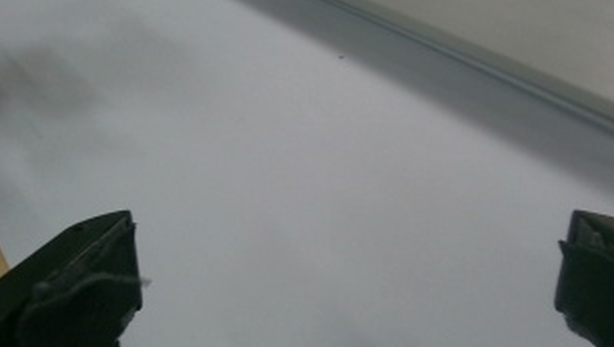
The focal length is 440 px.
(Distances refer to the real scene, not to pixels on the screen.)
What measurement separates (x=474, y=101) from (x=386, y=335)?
0.476ft

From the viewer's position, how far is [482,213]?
0.195m

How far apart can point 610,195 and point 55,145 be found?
292 mm

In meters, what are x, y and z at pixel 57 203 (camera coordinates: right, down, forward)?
(-0.129, 0.016, 0.225)

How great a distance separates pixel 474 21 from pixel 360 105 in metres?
0.092

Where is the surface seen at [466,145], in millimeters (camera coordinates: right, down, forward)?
(81, -14, 223)

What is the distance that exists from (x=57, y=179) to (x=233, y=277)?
12.3cm

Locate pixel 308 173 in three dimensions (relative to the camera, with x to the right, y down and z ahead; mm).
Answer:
(1, 0, 222)

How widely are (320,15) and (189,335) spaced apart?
0.792 feet

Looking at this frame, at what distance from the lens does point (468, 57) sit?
26.3 centimetres

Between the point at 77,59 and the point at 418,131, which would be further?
the point at 77,59

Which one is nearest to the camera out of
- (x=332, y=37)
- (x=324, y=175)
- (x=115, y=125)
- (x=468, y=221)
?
(x=468, y=221)

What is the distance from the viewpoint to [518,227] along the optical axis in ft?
0.617

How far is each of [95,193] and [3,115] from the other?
110 millimetres

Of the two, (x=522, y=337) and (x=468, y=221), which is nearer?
(x=522, y=337)

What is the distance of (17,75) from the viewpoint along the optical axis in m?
0.309

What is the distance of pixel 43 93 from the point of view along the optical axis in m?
0.292

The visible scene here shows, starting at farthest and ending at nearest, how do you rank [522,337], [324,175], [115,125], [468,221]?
[115,125], [324,175], [468,221], [522,337]

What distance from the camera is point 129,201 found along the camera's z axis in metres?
0.221

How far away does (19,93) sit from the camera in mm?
294

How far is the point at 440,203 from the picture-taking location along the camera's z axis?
20.1 cm

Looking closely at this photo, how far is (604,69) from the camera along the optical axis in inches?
9.05

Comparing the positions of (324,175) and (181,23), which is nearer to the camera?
(324,175)
